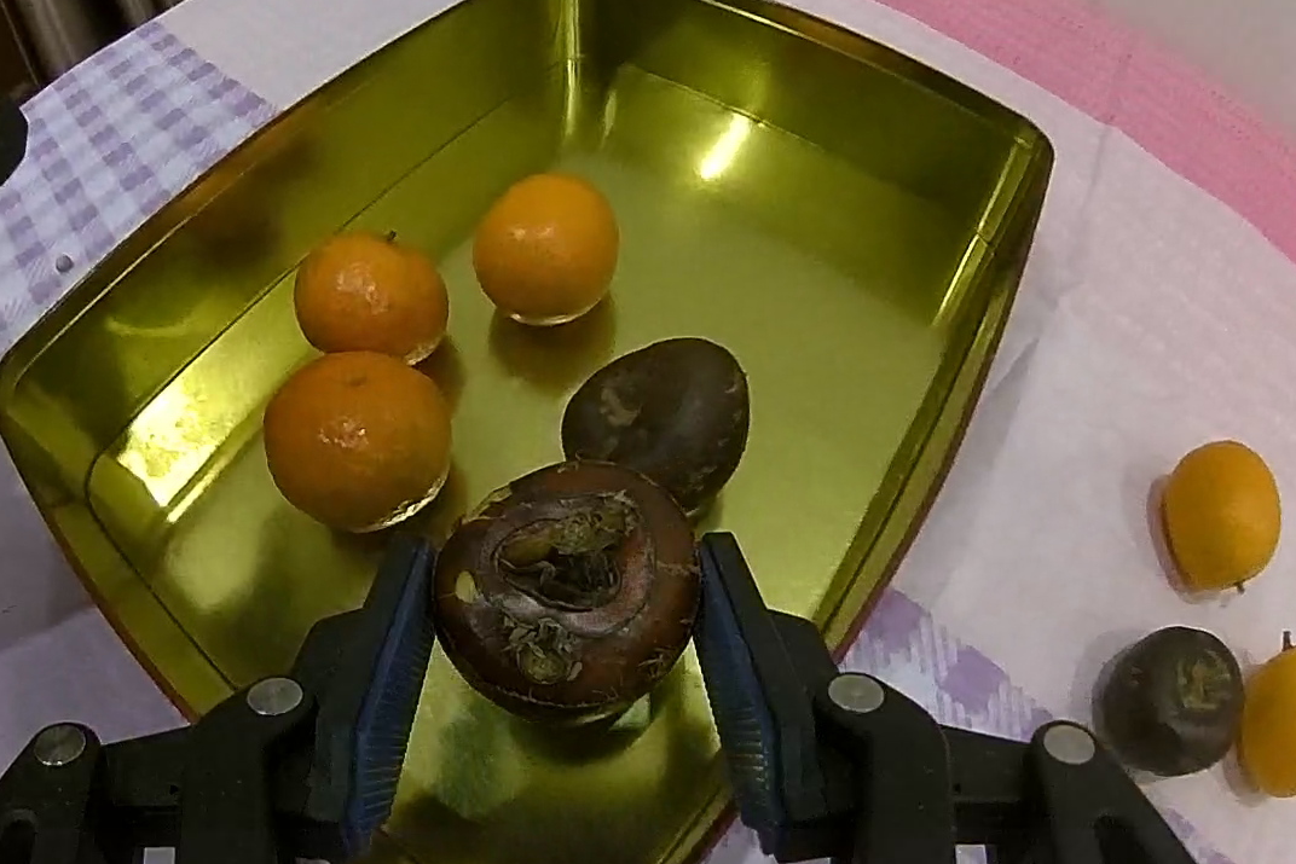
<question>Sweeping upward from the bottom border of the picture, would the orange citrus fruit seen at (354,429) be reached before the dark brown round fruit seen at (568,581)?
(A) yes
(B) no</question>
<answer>(B)</answer>
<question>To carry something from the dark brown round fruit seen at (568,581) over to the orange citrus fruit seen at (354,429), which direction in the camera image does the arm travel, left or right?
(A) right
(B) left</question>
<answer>(B)</answer>
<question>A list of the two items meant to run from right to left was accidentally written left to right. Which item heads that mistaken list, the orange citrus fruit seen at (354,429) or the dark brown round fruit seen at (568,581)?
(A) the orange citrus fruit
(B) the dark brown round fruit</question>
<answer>(A)</answer>
